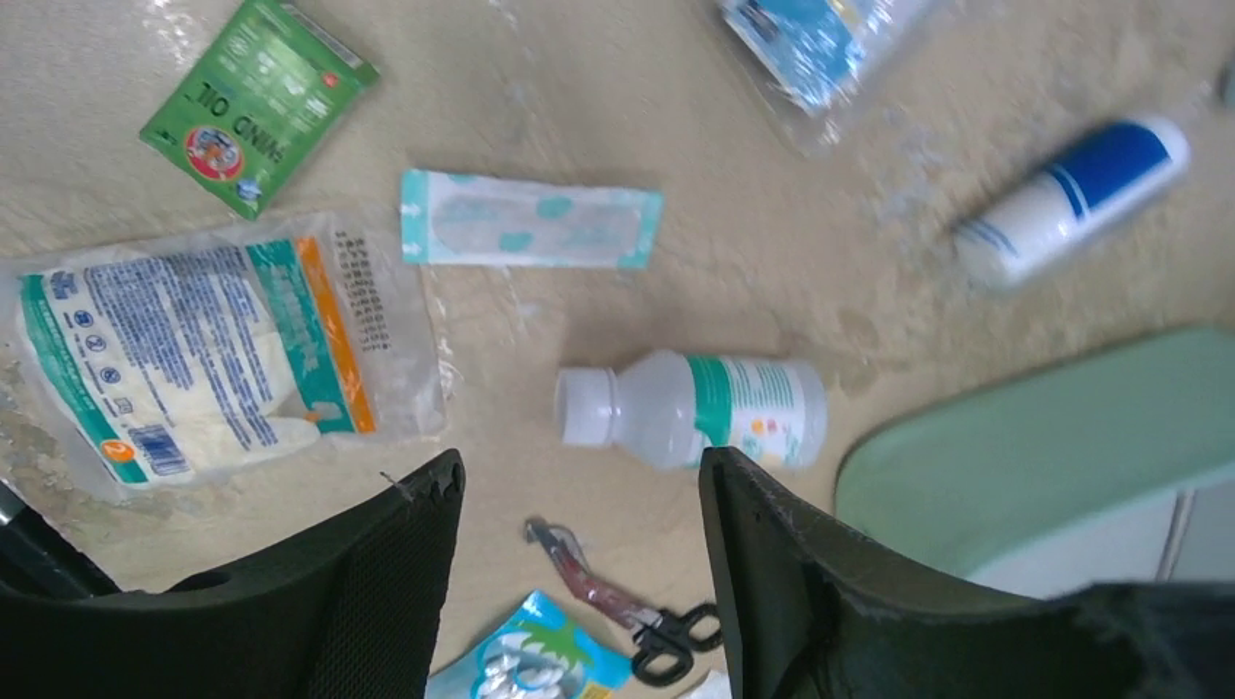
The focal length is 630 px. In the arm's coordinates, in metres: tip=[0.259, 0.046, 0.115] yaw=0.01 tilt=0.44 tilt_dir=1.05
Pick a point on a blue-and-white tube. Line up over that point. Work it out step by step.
Blue-and-white tube: at (1125, 163)
Going straight down, the gripper lands at: (542, 305)
Gap right in the image ≈ 0.217 m
Gap up in the image ≈ 0.053 m
Image right, in the arm's axes = (cos(yaw), sin(yaw)) = (cos(0.01), sin(0.01)) = (1.000, 0.010)
Image up, in the arm's axes = (-sin(yaw), cos(yaw)) = (-0.010, 1.000)
Move = gap right × image right + gap up × image up = 0.217 × (1.000, 0.010) + 0.053 × (-0.010, 1.000) = (0.216, 0.055) m
Target = tip + move = (0.259, 0.046) + (0.216, 0.055) = (0.475, 0.101) m
Length of the move = √(0.216² + 0.055²) = 0.223 m
Lined up before the move (within 0.02 m)? 0.223 ≥ 0.02, so no
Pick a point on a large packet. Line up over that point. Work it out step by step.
Large packet: at (229, 342)
Going straight down, the gripper lands at: (542, 305)
Gap right in the image ≈ -0.107 m
Gap up in the image ≈ -0.002 m
Image right, in the arm's axes = (cos(yaw), sin(yaw)) = (cos(0.01), sin(0.01)) = (1.000, 0.010)
Image up, in the arm's axes = (-sin(yaw), cos(yaw)) = (-0.010, 1.000)
Move = gap right × image right + gap up × image up = -0.107 × (1.000, 0.010) + (-0.002) × (-0.010, 1.000) = (-0.107, -0.003) m
Target = tip + move = (0.259, 0.046) + (-0.107, -0.003) = (0.152, 0.043) m
Length of the move = √((-0.107)² + (-0.003)²) = 0.107 m
Lined up before the move (within 0.02 m)? 0.107 ≥ 0.02, so no
